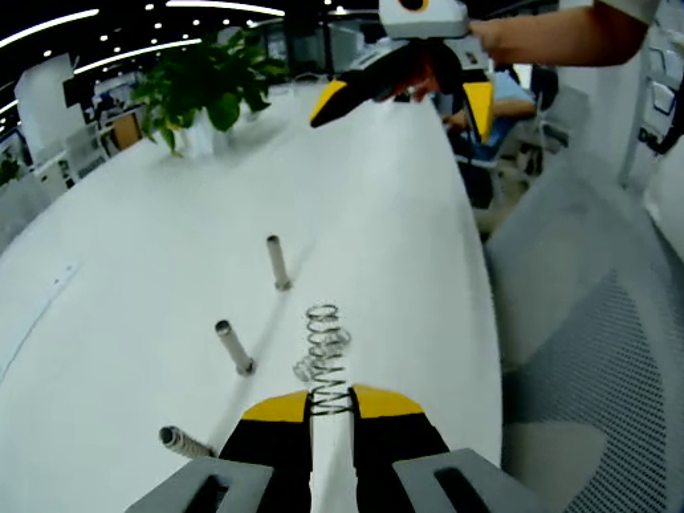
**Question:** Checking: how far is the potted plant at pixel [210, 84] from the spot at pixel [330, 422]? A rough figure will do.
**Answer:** 0.62 m.

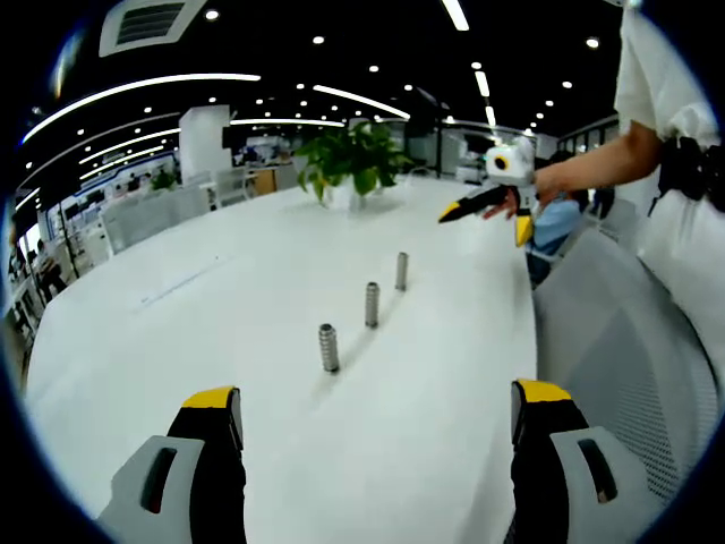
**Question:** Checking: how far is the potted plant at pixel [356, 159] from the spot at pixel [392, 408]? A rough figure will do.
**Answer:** 0.67 m.

